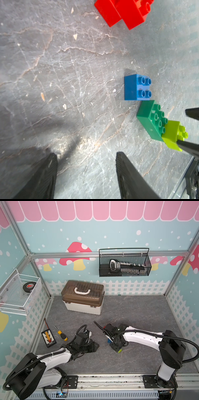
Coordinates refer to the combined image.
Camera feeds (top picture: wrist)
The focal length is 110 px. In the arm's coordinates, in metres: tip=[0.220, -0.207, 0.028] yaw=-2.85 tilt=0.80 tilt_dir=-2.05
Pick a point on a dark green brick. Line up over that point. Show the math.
Dark green brick: pixel (149, 120)
Spot straight below the gripper: (75, 152)
Error right in the picture: about 0.114 m
Error up in the picture: about 0.022 m
Picture right, in the arm's axes = (cos(yaw), sin(yaw)) = (cos(-2.85), sin(-2.85)) = (-0.958, -0.287)
Picture up, in the arm's axes = (-sin(yaw), cos(yaw)) = (0.287, -0.958)
Move = error right * picture right + error up * picture up = 0.114 * (-0.958, -0.287) + 0.022 * (0.287, -0.958) = (-0.103, -0.054) m
New position = tip + move = (0.220, -0.207) + (-0.103, -0.054) = (0.117, -0.261) m
Distance to move = sqrt((-0.103)^2 + (-0.054)^2) = 0.116 m
Already lined up (within 0.02 m)? 0.116 >= 0.02, so no
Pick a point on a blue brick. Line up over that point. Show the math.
Blue brick: pixel (137, 87)
Spot straight below the gripper: (75, 152)
Error right in the picture: about 0.080 m
Error up in the picture: about 0.065 m
Picture right, in the arm's axes = (cos(yaw), sin(yaw)) = (cos(-2.85), sin(-2.85)) = (-0.958, -0.287)
Picture up, in the arm's axes = (-sin(yaw), cos(yaw)) = (0.287, -0.958)
Move = error right * picture right + error up * picture up = 0.080 * (-0.958, -0.287) + 0.065 * (0.287, -0.958) = (-0.058, -0.085) m
New position = tip + move = (0.220, -0.207) + (-0.058, -0.085) = (0.162, -0.292) m
Distance to move = sqrt((-0.058)^2 + (-0.085)^2) = 0.103 m
Already lined up (within 0.02 m)? 0.103 >= 0.02, so no
